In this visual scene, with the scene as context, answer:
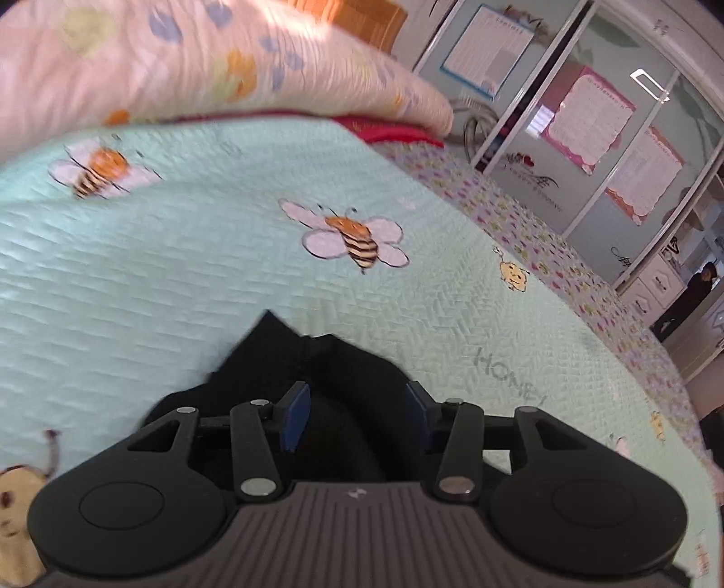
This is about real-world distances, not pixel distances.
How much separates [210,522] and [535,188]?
2.313 m

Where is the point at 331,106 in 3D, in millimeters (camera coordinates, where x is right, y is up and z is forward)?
(-53, 430, 630)

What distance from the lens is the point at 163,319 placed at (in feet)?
0.773

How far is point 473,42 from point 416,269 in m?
2.136

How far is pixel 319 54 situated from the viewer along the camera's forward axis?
48.8 cm

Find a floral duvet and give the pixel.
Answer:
[180,59]

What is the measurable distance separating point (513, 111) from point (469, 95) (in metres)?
0.305

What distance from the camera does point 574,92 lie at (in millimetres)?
1434

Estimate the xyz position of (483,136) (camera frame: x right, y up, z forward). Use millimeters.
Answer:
(828, 1112, 1883)

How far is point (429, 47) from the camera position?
1.733 metres

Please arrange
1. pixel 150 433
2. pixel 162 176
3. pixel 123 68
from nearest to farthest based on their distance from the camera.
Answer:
pixel 150 433
pixel 123 68
pixel 162 176

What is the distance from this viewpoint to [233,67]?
35.9 centimetres

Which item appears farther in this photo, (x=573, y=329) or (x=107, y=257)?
(x=573, y=329)

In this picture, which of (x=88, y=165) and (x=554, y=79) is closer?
(x=88, y=165)

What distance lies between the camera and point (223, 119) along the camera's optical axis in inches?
18.06

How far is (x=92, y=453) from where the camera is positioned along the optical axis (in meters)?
0.146

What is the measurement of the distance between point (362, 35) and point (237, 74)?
1.037 meters

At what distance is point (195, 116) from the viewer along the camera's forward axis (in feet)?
1.294
